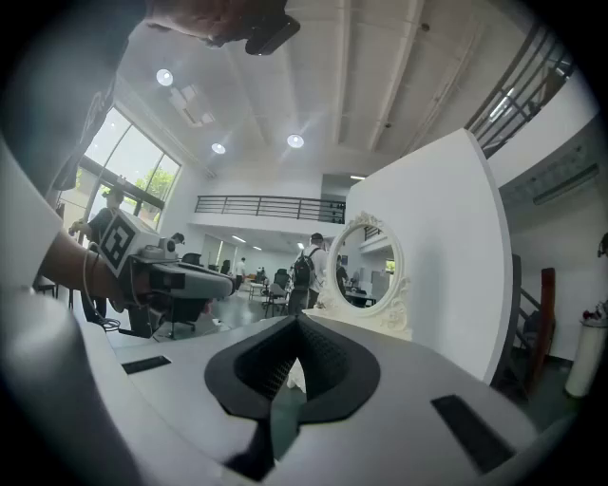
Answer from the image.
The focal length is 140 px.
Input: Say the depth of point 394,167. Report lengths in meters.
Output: Looks like 1.23 m.
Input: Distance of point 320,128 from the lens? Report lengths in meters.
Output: The depth is 3.87 m.
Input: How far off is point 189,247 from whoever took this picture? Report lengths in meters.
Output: It's about 5.08 m away.
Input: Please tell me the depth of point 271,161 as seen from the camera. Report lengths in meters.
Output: Depth: 5.11 m.
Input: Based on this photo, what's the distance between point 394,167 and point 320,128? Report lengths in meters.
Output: Best guess: 3.94 m.
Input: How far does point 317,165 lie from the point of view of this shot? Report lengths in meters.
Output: Somewhere near 4.94 m.
